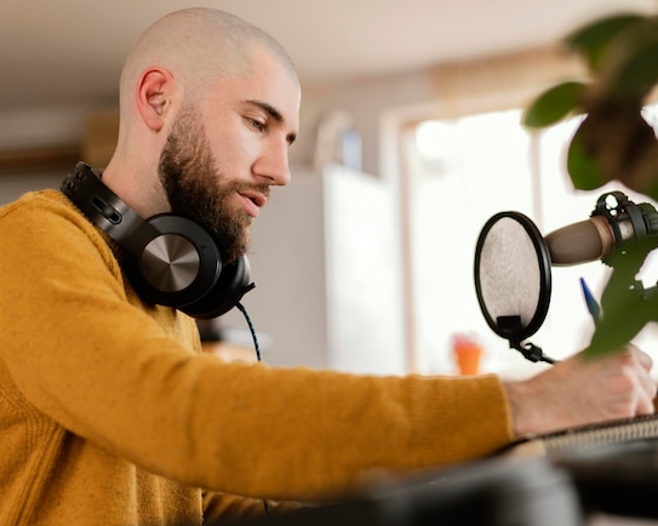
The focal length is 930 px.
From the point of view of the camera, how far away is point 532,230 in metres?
0.87

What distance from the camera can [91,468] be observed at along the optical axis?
985 mm

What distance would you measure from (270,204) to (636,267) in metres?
4.39

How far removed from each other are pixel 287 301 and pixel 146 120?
3447 mm

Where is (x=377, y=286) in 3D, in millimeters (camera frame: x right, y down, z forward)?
(267, 130, 5137)

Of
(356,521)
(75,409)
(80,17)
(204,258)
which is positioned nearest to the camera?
(356,521)

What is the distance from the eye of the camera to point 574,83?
530mm

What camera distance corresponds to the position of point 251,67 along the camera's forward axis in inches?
52.9

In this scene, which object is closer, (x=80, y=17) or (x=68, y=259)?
(x=68, y=259)

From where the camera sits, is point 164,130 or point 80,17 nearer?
point 164,130

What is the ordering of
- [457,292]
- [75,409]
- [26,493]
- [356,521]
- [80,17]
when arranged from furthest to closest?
[457,292], [80,17], [26,493], [75,409], [356,521]

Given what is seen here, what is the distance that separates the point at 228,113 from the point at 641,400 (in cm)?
79

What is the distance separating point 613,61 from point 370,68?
15.8 ft

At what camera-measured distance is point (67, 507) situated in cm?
98

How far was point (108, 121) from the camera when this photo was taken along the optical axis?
5555 millimetres

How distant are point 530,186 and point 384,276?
94 cm

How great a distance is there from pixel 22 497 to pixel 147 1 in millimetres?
3592

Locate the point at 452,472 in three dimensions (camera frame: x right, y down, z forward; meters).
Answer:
(0.06, 0.10, 0.46)

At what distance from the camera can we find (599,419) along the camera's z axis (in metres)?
0.69

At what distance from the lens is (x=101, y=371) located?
78 centimetres

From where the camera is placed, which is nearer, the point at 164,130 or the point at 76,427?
the point at 76,427

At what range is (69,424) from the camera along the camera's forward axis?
881mm

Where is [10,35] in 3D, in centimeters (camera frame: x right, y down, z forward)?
(-156, -111, 460)
